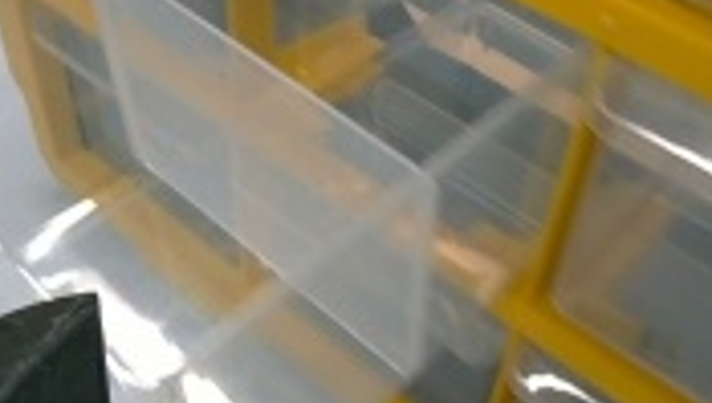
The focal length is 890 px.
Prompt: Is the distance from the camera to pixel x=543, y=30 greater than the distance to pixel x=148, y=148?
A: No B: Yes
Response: A

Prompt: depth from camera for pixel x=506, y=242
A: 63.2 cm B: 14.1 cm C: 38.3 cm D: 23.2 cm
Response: D

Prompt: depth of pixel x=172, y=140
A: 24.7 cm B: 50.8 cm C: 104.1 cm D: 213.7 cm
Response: A

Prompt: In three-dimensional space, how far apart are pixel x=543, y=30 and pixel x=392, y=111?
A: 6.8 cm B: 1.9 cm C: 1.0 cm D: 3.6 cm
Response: A

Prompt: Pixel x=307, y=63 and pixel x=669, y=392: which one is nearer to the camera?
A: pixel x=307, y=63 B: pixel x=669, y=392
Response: B

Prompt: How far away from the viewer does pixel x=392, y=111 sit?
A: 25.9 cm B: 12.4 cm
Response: A

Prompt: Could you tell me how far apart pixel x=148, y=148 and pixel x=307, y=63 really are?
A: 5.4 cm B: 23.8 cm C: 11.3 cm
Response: A

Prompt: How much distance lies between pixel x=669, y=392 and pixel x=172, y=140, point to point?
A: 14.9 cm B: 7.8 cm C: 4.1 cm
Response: A

